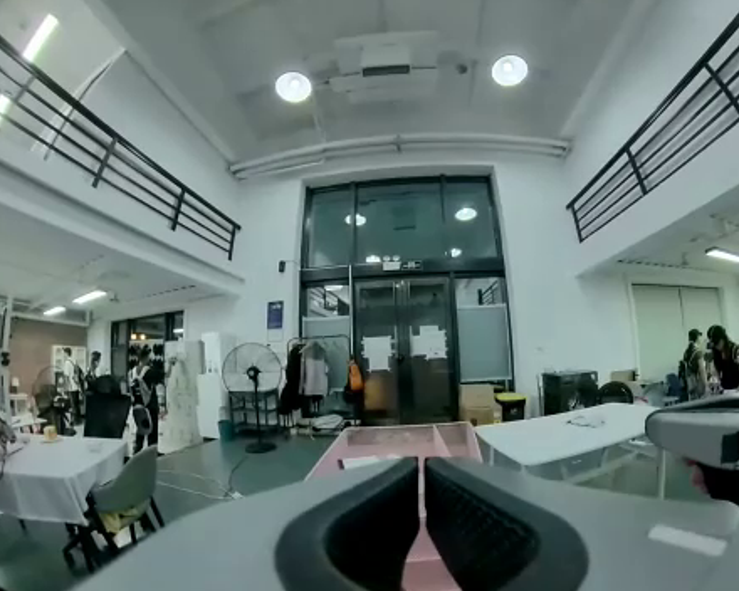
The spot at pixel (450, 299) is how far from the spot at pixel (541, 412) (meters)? 2.185 m
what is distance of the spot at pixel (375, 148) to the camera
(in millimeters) 4247 mm
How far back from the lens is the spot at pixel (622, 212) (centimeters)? 229.9 cm
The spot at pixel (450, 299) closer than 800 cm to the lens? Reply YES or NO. YES
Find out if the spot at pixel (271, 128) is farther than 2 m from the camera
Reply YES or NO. YES
